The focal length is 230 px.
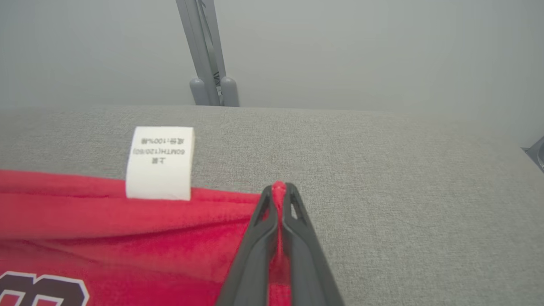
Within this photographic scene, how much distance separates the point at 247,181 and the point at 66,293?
147mm

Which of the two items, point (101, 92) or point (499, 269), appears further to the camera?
point (101, 92)

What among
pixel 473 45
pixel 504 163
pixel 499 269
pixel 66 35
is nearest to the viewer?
pixel 499 269

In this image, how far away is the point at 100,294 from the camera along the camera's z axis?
0.136 meters

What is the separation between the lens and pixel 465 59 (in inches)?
18.84

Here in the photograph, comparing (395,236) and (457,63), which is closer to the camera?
(395,236)

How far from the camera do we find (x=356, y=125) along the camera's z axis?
281mm

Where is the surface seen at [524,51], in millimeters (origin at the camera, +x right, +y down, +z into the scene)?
(527, -215, 446)

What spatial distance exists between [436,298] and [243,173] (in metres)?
0.179

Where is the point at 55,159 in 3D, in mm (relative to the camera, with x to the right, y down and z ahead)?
(-222, 7, 230)

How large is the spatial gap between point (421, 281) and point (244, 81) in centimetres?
54.7

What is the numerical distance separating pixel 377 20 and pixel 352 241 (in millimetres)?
457

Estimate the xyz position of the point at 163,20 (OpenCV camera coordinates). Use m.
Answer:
(-0.226, -0.276, 0.492)

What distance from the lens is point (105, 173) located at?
21.6cm

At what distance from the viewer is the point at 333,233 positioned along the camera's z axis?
0.570ft

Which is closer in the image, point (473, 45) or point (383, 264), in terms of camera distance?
point (383, 264)

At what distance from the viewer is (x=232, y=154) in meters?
0.235

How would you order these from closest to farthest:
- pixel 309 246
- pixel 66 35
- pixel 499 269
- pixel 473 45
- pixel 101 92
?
pixel 309 246
pixel 499 269
pixel 473 45
pixel 66 35
pixel 101 92

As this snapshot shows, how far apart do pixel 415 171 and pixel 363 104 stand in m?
0.413

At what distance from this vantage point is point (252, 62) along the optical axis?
550 mm

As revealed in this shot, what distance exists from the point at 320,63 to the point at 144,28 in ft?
1.280

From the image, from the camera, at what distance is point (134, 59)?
560mm

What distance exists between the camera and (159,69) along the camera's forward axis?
57.3 centimetres
